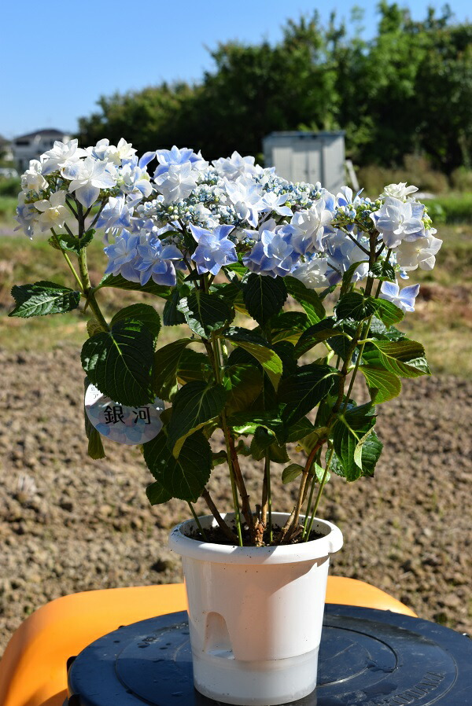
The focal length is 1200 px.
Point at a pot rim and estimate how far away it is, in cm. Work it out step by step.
Location: (255, 552)
Edge pixels: (168, 544), (341, 544)
Span in pixels = 341 − 168 = 173 px
Actual span ≈ 15.6 cm
Distance from the camera = focal length × actual span / span in pixels = 1200 × 15.6 / 173 = 108.2 cm
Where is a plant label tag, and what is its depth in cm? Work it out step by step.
Location: (123, 418)
Edge pixels: (85, 407), (160, 428)
Span in pixels = √((160 − 85)² + (428 − 407)²) = 78 px
Actual span ≈ 7.3 cm
Distance from the camera = focal length × actual span / span in pixels = 1200 × 7.3 / 78 = 112.3 cm
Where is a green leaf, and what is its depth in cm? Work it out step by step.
Location: (121, 362)
Edge pixels: (113, 326), (130, 406)
Span in pixels = √((130 − 113)² + (406 − 326)²) = 82 px
Actual span ≈ 7.2 cm
Distance from the camera = focal length × actual span / span in pixels = 1200 × 7.2 / 82 = 105.4 cm
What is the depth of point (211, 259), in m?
1.012
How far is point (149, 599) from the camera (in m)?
1.473
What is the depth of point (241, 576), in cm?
108.0
